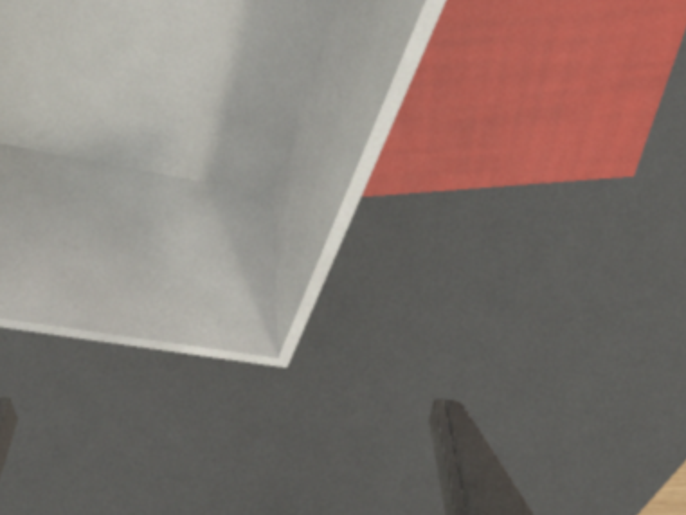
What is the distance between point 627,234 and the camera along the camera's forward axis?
1.105 ft

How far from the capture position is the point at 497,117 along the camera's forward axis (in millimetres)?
287

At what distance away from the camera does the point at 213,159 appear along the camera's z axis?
283mm

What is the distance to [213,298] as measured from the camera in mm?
246

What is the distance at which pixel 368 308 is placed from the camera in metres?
0.36

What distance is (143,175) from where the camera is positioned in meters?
0.28

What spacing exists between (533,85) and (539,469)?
0.950 feet

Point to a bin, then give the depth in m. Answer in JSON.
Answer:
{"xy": [99, 83], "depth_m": 0.256}

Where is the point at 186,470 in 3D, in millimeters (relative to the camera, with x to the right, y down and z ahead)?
(-101, 137, 449)

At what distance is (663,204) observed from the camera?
1.069ft

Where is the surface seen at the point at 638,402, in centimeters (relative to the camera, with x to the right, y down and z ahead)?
(17.0, 8.5, 43.2)

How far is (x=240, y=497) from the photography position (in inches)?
18.81
